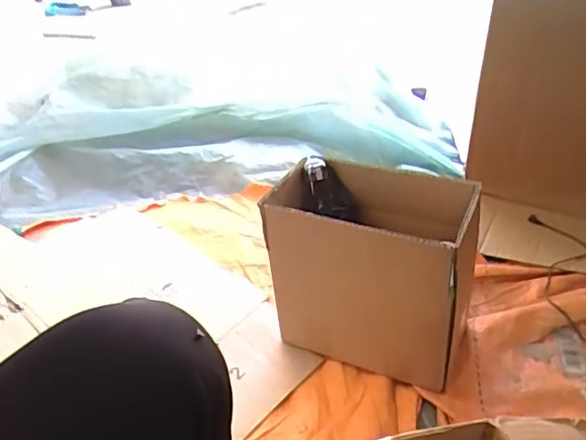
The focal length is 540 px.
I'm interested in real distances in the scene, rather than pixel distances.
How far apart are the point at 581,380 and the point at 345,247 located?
0.394 metres

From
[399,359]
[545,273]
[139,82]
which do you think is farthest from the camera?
[139,82]

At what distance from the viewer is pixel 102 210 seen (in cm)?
121.7

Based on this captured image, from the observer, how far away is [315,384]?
0.791 metres

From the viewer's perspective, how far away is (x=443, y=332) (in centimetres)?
70.0

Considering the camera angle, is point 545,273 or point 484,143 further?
point 484,143

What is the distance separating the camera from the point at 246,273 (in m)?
0.999

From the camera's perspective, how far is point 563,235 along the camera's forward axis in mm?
1010

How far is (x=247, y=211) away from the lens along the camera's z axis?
121.1cm

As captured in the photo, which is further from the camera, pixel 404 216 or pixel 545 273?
pixel 545 273

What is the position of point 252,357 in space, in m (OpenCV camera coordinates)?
(-0.063, 0.214, 0.844)

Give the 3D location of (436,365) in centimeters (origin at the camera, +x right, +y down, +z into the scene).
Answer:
(19.4, 19.6, 73.3)

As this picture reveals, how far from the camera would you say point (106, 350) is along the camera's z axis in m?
0.323

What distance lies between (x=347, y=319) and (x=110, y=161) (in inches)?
30.73

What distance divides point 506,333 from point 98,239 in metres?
0.822

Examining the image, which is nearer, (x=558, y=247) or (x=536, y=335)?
(x=536, y=335)

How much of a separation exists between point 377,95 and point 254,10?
0.408m

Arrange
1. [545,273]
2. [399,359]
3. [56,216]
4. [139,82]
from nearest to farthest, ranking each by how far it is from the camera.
[399,359] < [545,273] < [56,216] < [139,82]

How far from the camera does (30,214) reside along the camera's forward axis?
1.223 meters

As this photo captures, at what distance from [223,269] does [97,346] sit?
0.715 metres

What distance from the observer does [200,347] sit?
1.082ft

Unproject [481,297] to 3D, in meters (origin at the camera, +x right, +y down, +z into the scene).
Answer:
(0.313, 0.129, 0.901)

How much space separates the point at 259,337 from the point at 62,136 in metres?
0.854
